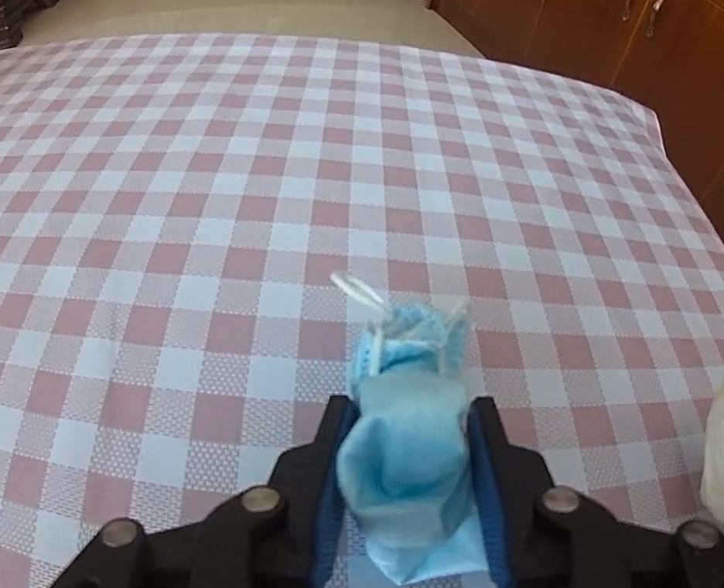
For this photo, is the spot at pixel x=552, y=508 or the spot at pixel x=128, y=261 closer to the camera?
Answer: The spot at pixel x=552, y=508.
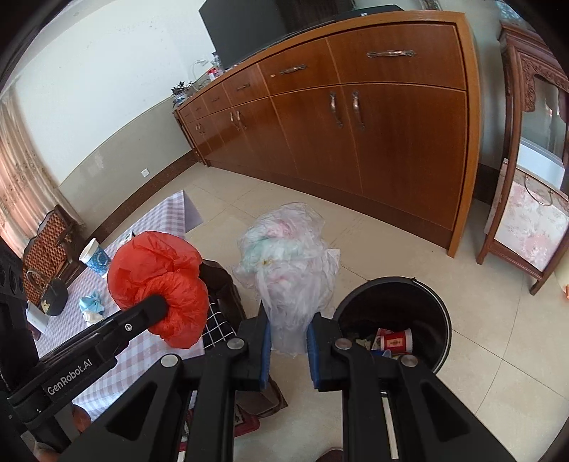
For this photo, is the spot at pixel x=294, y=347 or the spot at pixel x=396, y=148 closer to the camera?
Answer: The spot at pixel x=294, y=347.
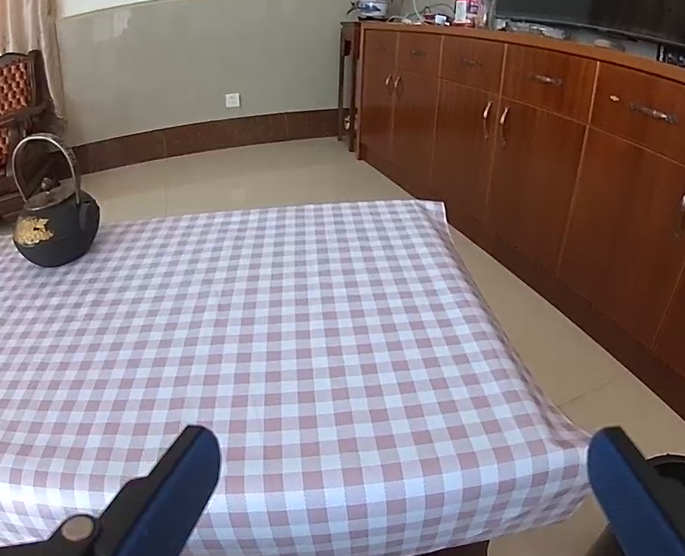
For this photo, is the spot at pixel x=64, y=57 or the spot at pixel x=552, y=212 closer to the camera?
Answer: The spot at pixel x=552, y=212.
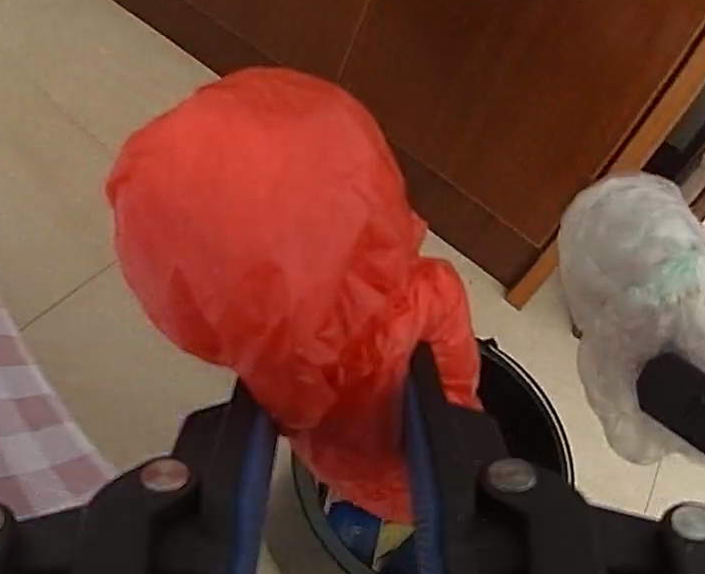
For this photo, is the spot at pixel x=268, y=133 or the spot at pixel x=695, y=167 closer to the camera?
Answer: The spot at pixel x=268, y=133.
